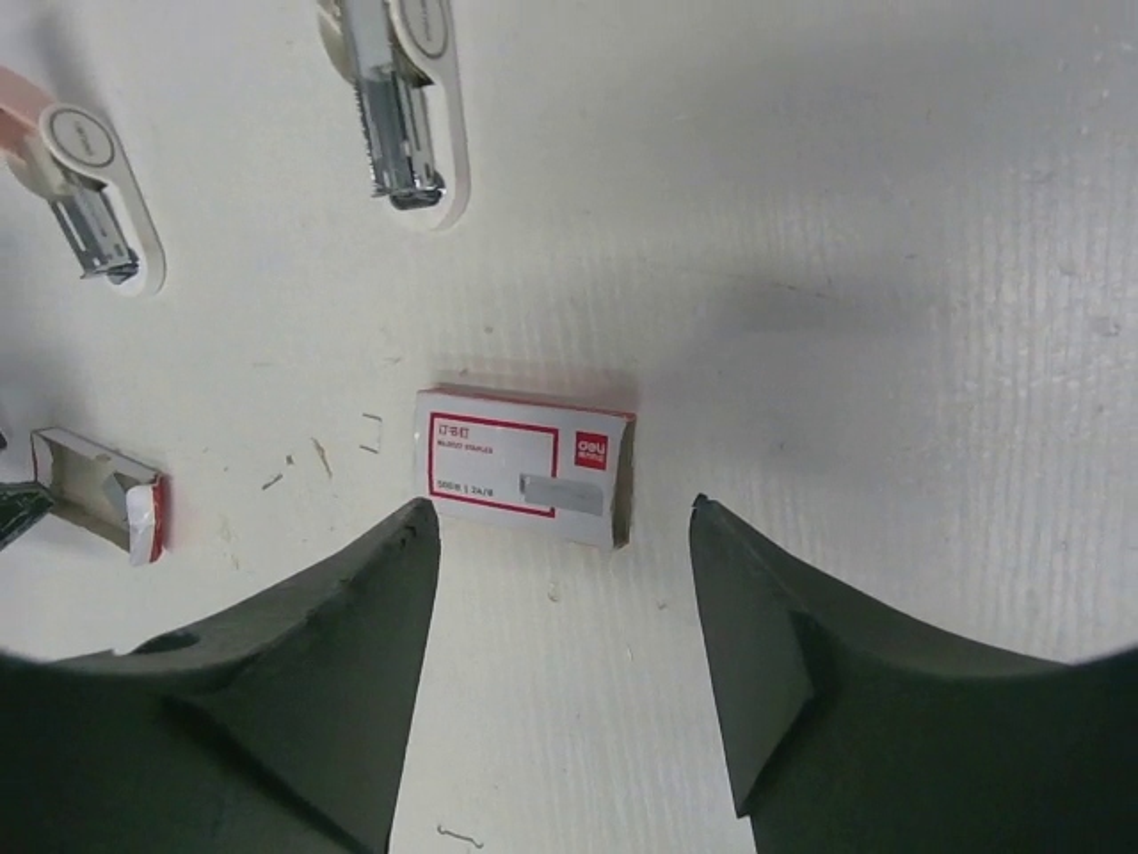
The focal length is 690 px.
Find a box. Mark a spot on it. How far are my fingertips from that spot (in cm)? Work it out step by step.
Where the fingertips would meet: at (565, 514), depth: about 14.9 cm
Box: at (516, 461), depth: about 20.2 cm
Forward = object depth - fingertip depth = 20.2 - 14.9 = 5.3 cm
Right of the fingertips: about -1.5 cm
Down from the fingertips: about -0.9 cm
Straight-line distance = sqrt(forward^2 + right^2 + down^2) = sqrt(5.3^2 + (-1.5)^2 + (-0.9)^2) = 5.6 cm
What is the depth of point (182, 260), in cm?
25.5
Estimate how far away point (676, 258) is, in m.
0.184
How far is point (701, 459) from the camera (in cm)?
19.4
